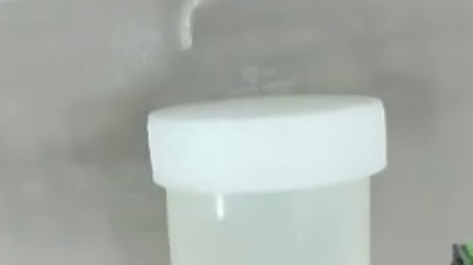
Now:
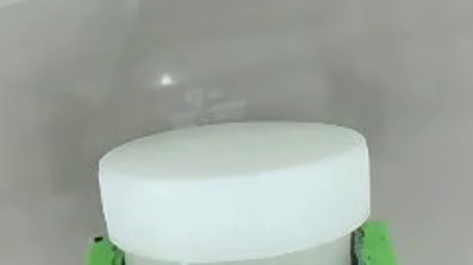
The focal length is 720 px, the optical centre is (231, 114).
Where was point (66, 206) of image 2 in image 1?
[128, 169]
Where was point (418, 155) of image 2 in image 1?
[447, 140]
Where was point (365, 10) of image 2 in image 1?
[404, 6]
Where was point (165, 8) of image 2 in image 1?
out of view
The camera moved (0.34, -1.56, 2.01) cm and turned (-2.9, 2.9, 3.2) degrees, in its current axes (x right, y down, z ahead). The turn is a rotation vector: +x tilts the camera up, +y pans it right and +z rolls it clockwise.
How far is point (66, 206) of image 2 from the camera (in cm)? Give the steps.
In image 1: (128, 169)
Lens distortion: small
Without the rotation = (128, 169) rotated by (2.9, -2.9, -3.2) degrees = (93, 139)
Parallax in y = 139 − 206 = -67 px
Pixels from centre = 139 − 114 = 25 px
Depth = (focal length × move down − pixels from centre × move ahead) ÷ parallax = (720 × (-1.56) − 25 × 2.01) ÷ (-67) = (-1123.2 − 50.25) ÷ (-67) = -1173.45 ÷ (-67) = 17.5 cm
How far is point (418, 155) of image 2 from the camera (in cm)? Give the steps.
In image 1: (447, 140)
Lens distortion: too large to triangulate
Depth by eye ≈ 17.4 cm
